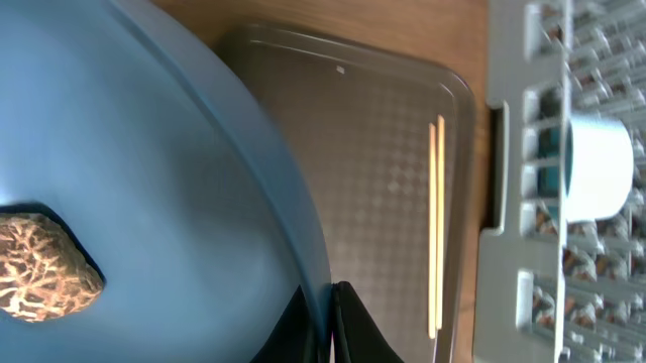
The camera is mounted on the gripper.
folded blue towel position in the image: folded blue towel not found
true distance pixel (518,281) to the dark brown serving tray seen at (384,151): 19.3 centimeters
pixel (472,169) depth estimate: 38.9 centimeters
